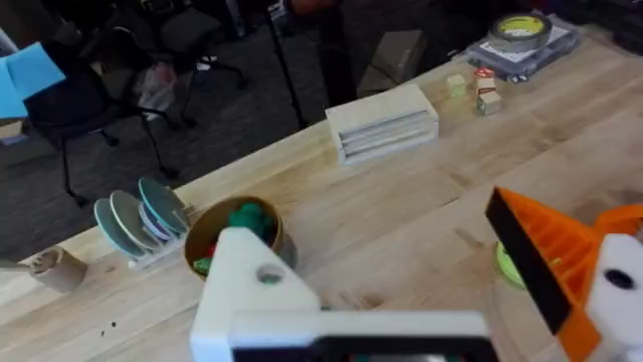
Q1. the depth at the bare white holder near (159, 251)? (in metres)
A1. 0.628 metres

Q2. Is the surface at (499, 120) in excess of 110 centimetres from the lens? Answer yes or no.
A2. no

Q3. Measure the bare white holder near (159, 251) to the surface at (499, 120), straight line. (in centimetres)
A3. 64.9 centimetres

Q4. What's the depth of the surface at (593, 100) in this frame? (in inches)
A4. 25.6 inches

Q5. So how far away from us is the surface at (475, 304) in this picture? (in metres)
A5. 0.469 metres

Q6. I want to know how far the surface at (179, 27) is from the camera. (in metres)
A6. 2.375 metres

